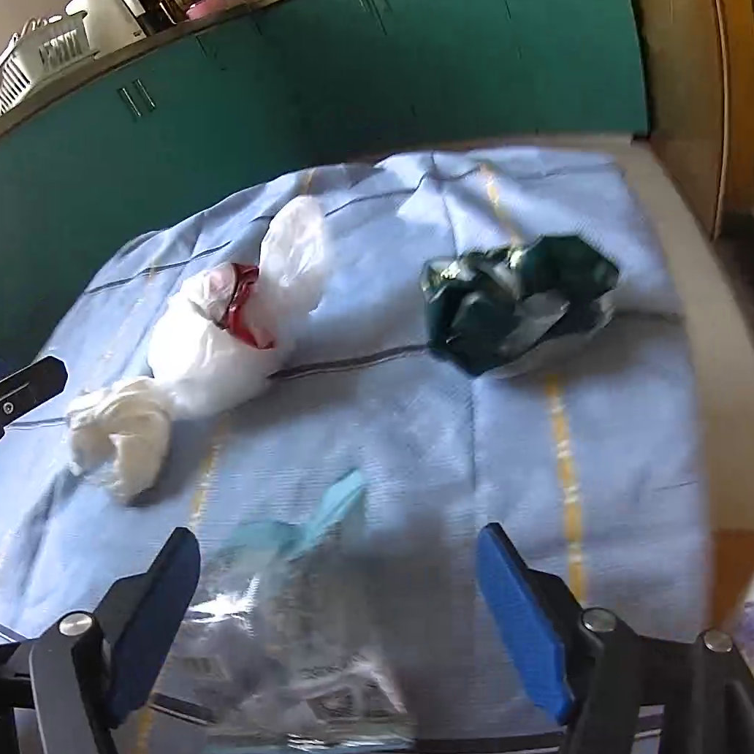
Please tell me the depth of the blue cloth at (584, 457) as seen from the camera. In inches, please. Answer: approx. 5.8 inches
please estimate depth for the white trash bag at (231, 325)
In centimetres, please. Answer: approx. 19.3 centimetres
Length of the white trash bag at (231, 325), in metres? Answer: approx. 0.104 metres
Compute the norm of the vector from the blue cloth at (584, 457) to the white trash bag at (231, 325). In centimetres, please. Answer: approx. 15.6 centimetres
